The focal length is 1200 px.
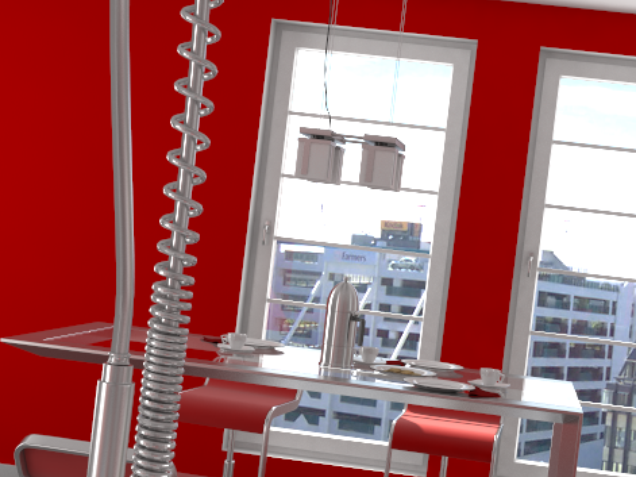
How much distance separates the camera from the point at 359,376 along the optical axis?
3593 mm

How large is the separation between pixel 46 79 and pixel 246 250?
130 centimetres

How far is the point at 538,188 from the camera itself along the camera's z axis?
572cm

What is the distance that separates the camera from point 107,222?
19.6 ft

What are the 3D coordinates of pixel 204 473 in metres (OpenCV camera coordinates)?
(-0.55, 1.14, 5.87)

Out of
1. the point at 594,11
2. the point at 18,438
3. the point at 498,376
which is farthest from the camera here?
the point at 18,438

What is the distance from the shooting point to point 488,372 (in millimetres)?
3635

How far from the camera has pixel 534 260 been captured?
572cm

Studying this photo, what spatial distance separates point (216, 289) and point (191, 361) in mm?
2358

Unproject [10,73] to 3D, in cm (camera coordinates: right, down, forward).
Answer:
(-150, -81, 606)

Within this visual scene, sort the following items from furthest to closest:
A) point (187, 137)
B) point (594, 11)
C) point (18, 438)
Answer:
1. point (18, 438)
2. point (594, 11)
3. point (187, 137)

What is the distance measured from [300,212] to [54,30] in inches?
58.8

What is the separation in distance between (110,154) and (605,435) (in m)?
2.77

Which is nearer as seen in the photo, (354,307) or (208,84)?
(354,307)

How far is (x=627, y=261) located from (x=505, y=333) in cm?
69

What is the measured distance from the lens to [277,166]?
5935 millimetres

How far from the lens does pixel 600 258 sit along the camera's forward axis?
5.68m

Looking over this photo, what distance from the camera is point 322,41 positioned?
19.4ft

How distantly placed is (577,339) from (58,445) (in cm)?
334

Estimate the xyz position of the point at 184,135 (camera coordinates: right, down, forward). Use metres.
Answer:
(-0.11, -0.09, 1.01)

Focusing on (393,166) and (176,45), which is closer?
(393,166)

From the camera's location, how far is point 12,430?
6040 mm
